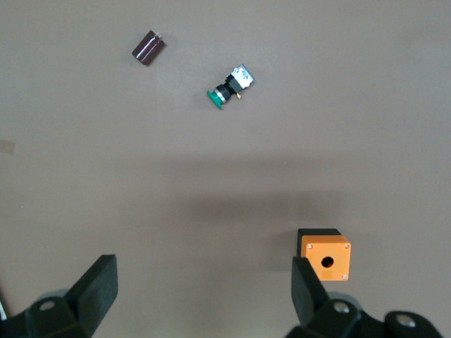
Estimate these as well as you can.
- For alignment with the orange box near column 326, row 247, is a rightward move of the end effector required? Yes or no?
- yes
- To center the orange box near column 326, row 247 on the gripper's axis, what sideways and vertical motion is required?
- 18.6cm to the right, 14.0cm down
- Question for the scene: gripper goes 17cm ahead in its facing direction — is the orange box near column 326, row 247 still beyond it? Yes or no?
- yes
